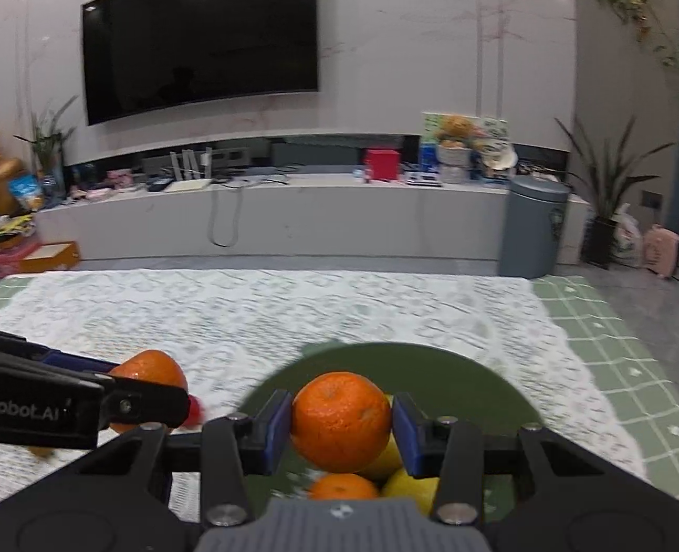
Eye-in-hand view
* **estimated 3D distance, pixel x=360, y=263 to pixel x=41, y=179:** 1.87 metres
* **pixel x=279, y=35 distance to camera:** 1.43 metres
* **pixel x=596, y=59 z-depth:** 1.39 metres
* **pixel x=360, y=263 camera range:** 1.63 metres
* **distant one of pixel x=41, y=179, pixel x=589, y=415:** pixel x=41, y=179
